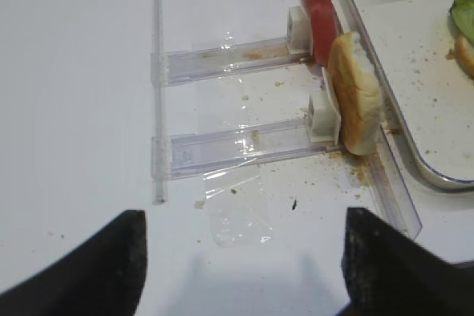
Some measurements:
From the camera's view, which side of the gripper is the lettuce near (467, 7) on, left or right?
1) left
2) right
2)
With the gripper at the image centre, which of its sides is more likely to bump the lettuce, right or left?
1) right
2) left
1)
